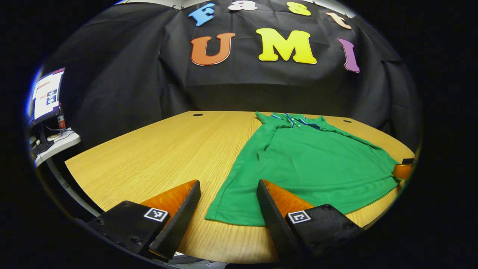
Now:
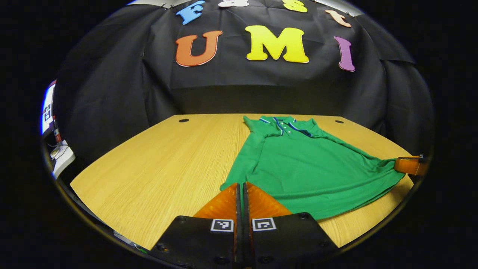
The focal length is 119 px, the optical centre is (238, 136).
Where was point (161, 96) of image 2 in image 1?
[177, 93]
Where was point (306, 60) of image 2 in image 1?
[314, 61]
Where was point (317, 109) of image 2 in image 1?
[326, 109]
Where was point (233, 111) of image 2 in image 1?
[246, 109]
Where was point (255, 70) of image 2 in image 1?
[267, 69]
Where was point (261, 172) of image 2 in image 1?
[272, 152]
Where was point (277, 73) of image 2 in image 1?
[287, 73]
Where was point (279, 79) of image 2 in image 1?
[289, 78]
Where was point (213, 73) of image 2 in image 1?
[227, 72]
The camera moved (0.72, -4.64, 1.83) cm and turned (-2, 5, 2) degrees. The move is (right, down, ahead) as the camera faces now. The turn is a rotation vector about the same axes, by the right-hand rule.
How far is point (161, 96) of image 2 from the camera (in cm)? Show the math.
In image 1: (177, 93)
Lens distortion: too large to triangulate
Depth by eye: about 60.1 cm
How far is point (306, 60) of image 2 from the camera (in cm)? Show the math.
In image 1: (314, 61)
Lens distortion: too large to triangulate
Depth by eye: about 46.0 cm
